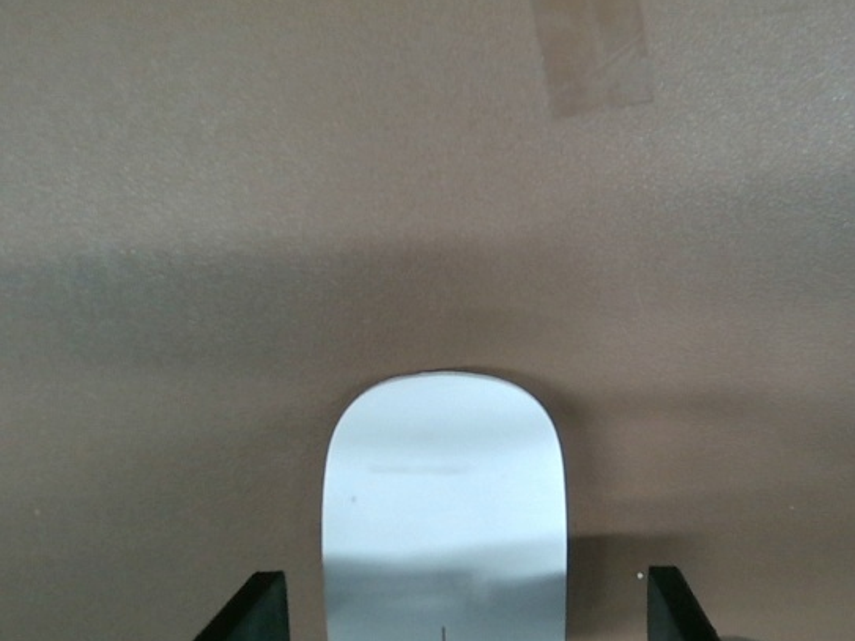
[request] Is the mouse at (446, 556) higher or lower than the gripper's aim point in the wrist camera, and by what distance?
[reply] Up 15 mm.
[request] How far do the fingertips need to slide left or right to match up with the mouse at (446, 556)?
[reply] Left 4 mm.
